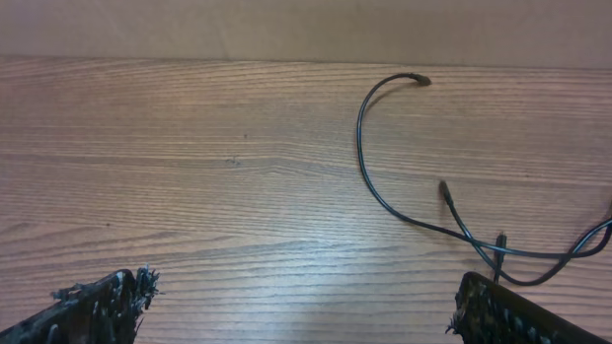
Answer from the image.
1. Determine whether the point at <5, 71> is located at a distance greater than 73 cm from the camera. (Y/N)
N.
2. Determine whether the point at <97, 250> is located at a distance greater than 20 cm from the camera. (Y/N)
Y.
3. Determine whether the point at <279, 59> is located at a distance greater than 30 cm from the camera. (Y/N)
Y.
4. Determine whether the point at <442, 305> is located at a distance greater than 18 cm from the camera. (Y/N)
Y.
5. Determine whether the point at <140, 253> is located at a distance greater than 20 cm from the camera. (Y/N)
Y.
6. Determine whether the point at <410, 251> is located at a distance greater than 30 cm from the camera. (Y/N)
Y.
